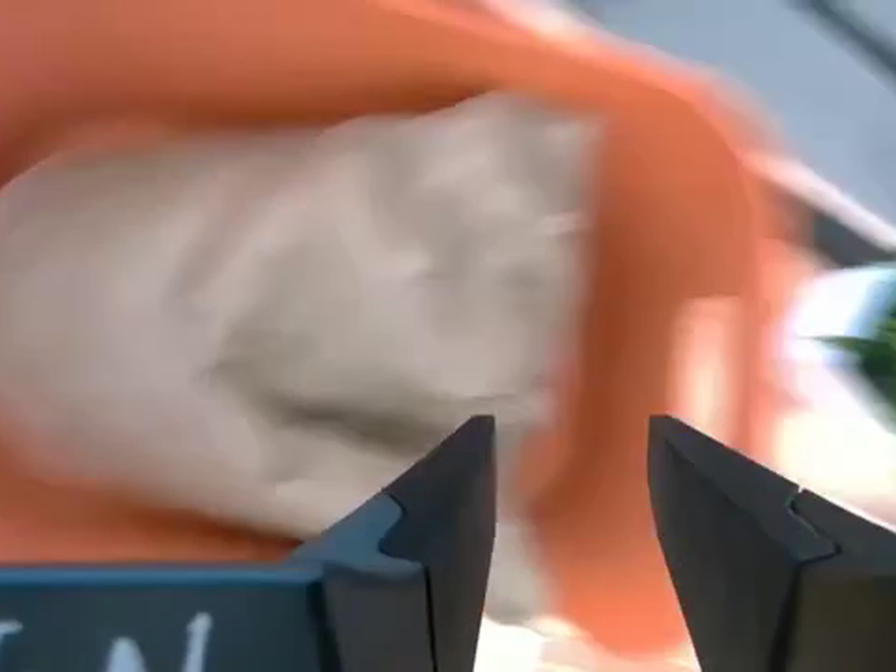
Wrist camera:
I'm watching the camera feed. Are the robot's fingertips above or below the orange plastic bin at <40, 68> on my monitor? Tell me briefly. The robot's fingertips appear below the orange plastic bin at <40, 68> in the image.
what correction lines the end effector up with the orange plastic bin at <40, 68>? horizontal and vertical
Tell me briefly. Needs 17 cm left and 7 cm up to point at the orange plastic bin at <40, 68>.
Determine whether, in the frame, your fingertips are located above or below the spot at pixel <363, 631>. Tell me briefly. In the frame, the fingertips are above the spot at pixel <363, 631>.
